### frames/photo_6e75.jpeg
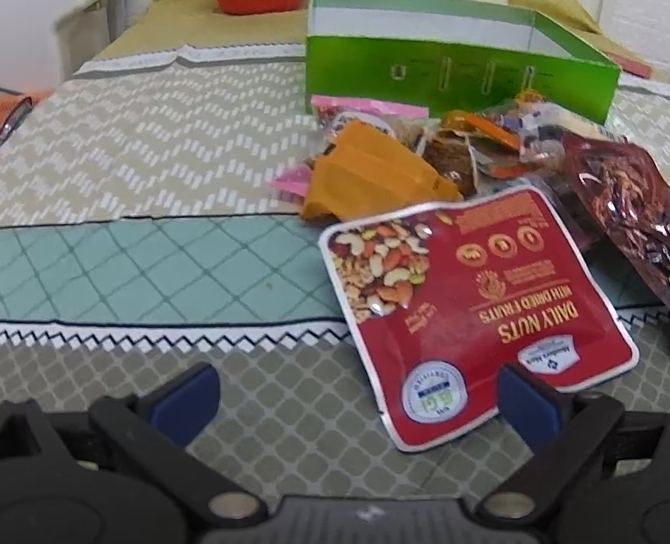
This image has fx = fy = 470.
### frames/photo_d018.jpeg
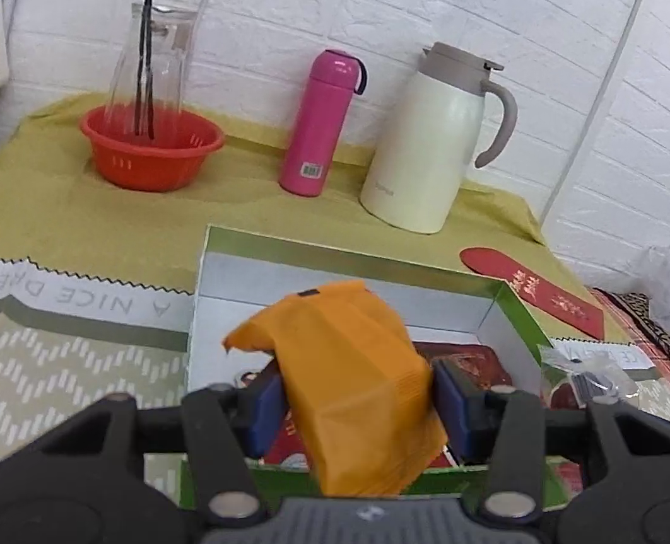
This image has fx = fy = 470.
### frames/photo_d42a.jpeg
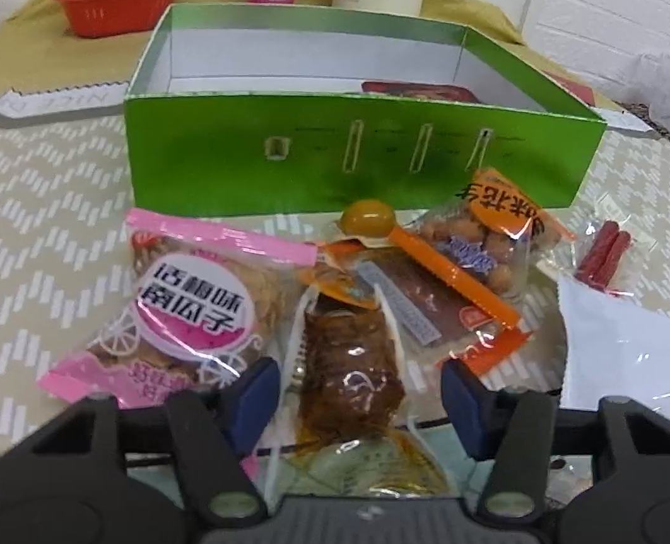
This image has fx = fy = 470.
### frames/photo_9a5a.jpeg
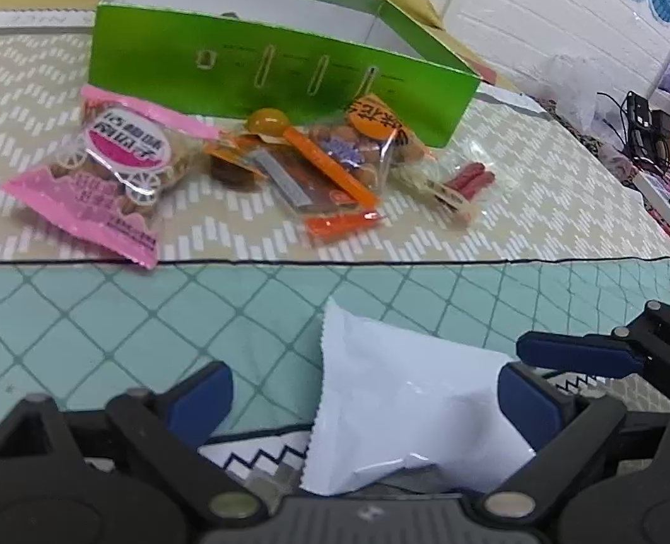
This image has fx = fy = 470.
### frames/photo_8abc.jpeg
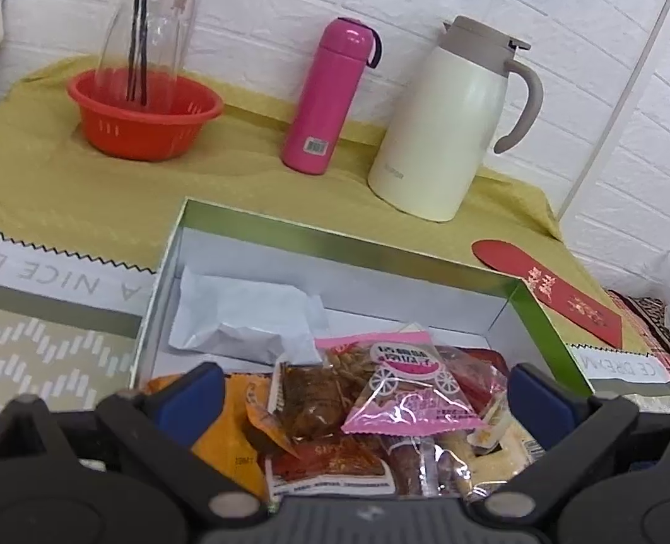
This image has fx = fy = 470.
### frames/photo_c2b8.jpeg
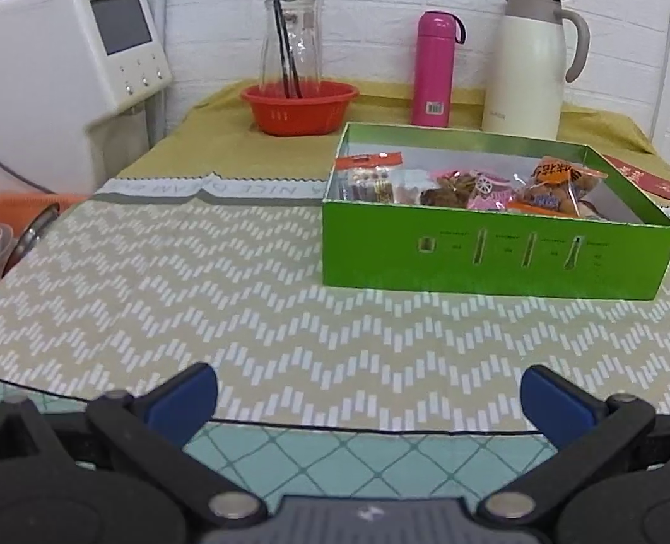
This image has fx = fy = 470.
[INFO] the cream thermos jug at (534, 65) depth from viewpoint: 63.0 cm
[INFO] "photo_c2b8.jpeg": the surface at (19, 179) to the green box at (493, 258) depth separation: 34.7 cm
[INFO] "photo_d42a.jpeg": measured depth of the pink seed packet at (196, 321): 14.8 cm
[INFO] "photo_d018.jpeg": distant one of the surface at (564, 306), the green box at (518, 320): The surface at (564, 306)
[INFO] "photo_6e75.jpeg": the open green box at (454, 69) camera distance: 34.1 cm
